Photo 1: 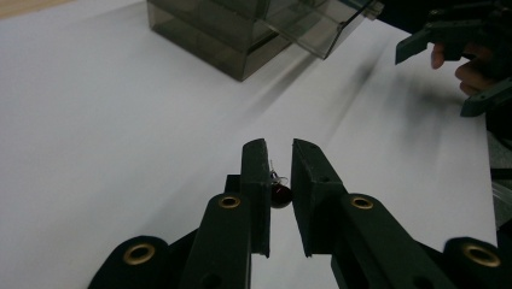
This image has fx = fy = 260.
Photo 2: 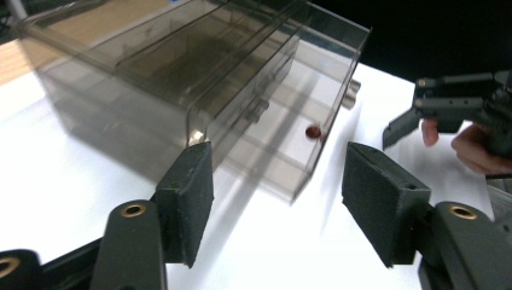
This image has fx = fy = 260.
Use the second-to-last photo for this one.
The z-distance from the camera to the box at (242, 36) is 243 mm.
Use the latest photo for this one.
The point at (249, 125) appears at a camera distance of 283 mm.
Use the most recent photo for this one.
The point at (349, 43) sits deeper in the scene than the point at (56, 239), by 112 mm.
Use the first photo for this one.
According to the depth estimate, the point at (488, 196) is 260 mm from the camera.
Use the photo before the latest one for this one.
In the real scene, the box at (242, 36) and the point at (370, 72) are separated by 203 mm, point to point.
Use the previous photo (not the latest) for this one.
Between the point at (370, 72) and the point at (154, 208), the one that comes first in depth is the point at (154, 208).
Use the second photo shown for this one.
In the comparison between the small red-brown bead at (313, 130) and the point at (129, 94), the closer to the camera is the point at (129, 94).
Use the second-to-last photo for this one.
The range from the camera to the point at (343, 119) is 284 mm.
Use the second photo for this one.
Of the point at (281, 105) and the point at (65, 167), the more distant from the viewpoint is the point at (281, 105).
